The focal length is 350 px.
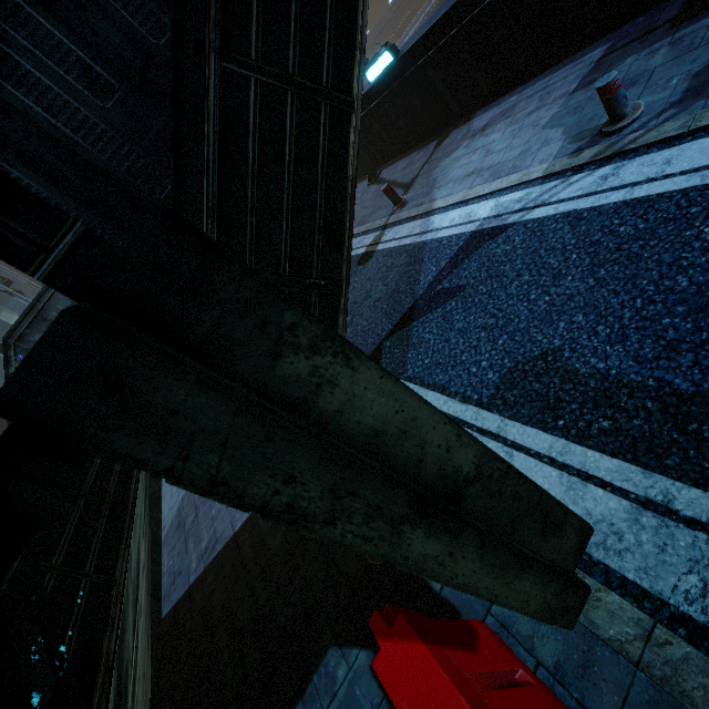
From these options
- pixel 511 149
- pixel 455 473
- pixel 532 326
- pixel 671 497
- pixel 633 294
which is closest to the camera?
pixel 455 473

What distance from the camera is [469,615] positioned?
2.76 m

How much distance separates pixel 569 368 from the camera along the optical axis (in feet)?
10.8

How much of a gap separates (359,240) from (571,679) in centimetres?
921

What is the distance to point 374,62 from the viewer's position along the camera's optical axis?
9.10 metres

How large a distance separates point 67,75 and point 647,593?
12.2ft

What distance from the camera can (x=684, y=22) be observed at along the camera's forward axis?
476 cm

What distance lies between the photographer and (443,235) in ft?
21.1

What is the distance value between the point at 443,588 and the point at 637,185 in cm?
457

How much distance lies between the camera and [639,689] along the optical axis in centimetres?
195

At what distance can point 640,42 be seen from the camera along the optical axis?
5.23 meters

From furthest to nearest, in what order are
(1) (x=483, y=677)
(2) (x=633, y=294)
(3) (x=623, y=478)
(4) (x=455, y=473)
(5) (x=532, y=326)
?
1. (5) (x=532, y=326)
2. (2) (x=633, y=294)
3. (3) (x=623, y=478)
4. (1) (x=483, y=677)
5. (4) (x=455, y=473)

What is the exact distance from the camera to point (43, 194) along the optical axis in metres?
1.12

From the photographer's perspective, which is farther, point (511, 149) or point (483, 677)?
point (511, 149)

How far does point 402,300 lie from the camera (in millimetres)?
6242

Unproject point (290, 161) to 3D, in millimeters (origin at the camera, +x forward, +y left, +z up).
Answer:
(1368, 246, 746)

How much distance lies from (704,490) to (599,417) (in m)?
0.77

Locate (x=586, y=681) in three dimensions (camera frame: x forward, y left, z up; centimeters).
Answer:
(211, -138, -195)

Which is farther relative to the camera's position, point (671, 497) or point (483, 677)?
point (671, 497)

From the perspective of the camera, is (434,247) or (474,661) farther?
(434,247)

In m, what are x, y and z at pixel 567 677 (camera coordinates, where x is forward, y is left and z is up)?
(2.18, -1.31, -1.98)

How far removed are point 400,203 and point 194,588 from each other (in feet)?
29.7

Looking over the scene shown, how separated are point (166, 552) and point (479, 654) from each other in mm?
7746
